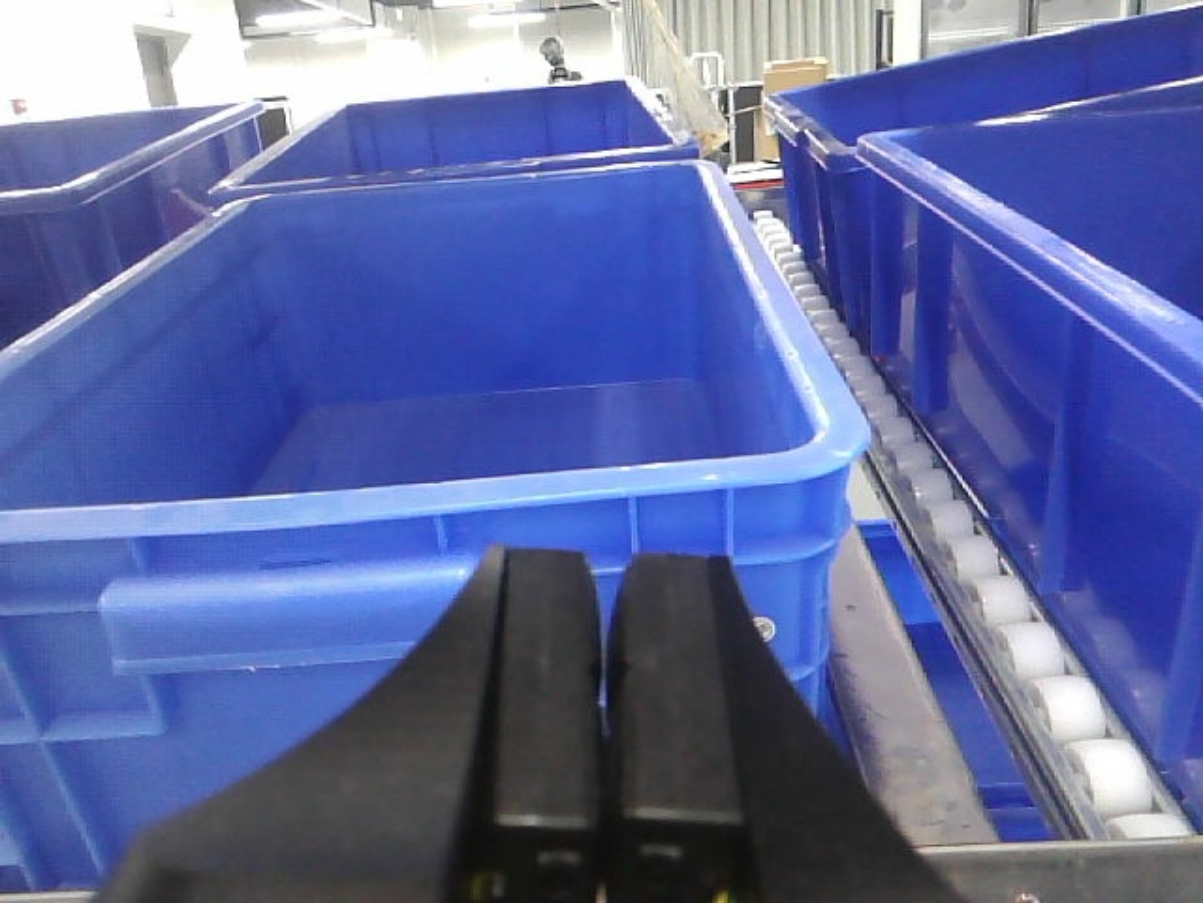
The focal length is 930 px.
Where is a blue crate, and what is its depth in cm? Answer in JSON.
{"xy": [561, 126], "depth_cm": 109.2}
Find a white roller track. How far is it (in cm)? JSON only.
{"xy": [1104, 776], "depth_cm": 35.2}
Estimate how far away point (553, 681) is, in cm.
9.3
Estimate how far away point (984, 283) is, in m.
0.457
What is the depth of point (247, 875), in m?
0.058
